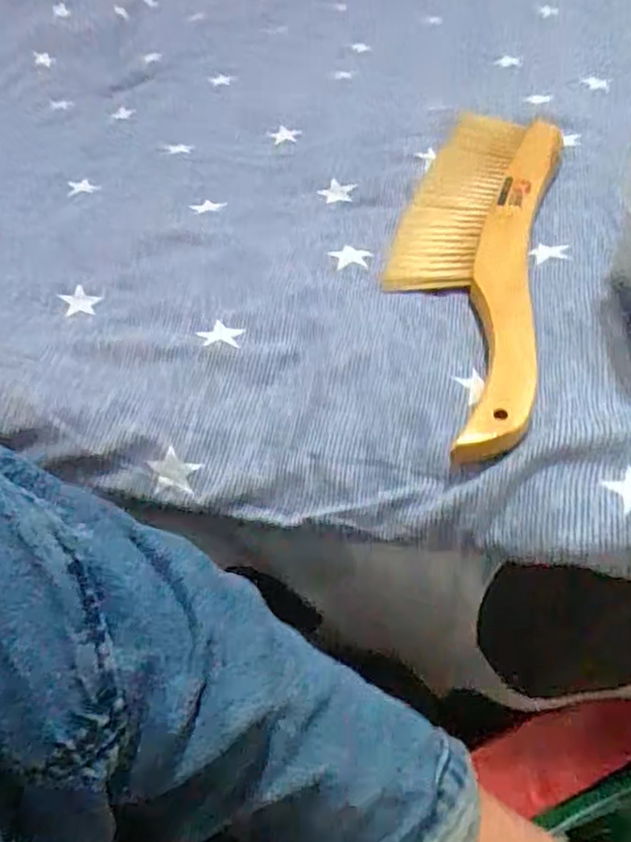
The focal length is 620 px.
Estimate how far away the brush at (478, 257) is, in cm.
46.8
